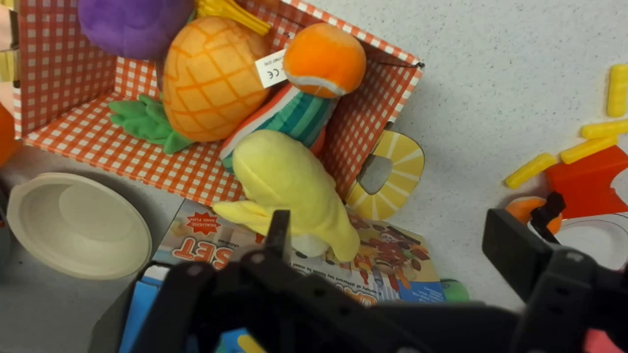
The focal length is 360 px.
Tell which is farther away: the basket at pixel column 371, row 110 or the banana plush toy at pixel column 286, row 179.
the basket
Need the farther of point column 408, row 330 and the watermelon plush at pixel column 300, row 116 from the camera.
the watermelon plush at pixel column 300, row 116
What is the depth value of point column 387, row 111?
0.269 m
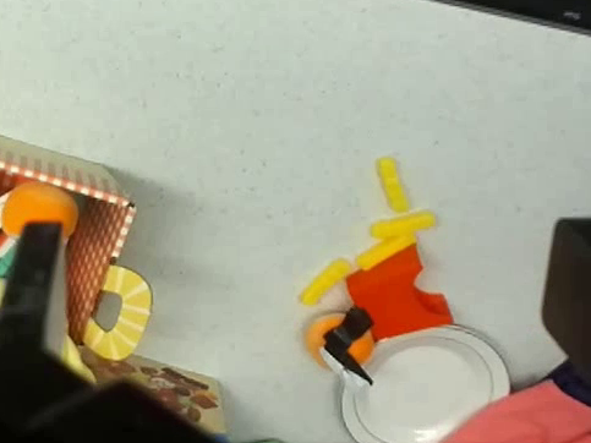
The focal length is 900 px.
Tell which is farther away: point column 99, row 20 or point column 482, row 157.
point column 482, row 157
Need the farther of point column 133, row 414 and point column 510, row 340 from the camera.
point column 510, row 340
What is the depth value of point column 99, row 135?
0.718 m
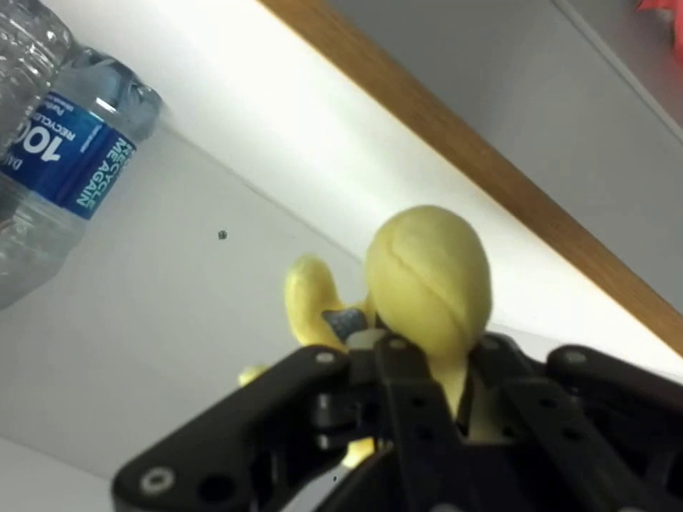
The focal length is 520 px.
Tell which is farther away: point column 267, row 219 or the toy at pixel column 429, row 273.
point column 267, row 219
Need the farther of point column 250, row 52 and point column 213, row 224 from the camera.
point column 213, row 224
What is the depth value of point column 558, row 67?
0.675 m
